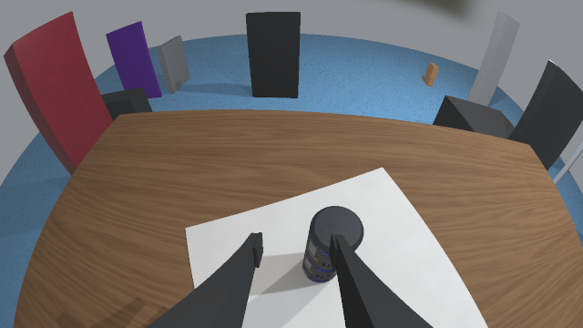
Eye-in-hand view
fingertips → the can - 0.08 metres.
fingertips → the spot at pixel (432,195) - 0.39 metres.
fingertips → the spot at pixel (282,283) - 0.21 metres.
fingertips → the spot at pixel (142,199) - 0.39 metres.
